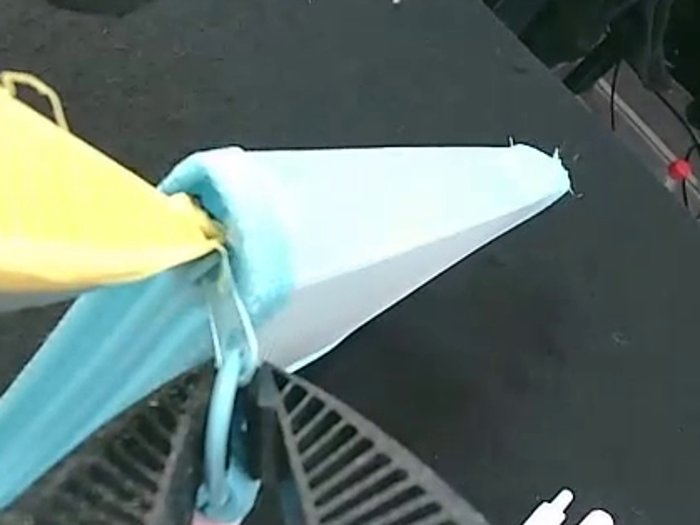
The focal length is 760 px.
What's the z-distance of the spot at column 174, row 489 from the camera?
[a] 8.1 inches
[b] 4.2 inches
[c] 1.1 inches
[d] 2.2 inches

[b]

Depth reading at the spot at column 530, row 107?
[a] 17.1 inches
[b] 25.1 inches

[a]

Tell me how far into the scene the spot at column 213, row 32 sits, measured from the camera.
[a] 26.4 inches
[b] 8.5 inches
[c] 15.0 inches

[c]

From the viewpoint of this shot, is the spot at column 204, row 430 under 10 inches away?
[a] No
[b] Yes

[b]

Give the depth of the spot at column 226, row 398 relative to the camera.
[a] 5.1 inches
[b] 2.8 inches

[a]

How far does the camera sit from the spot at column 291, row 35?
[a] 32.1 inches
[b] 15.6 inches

[b]

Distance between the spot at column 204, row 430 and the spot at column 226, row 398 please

0.3 inches.

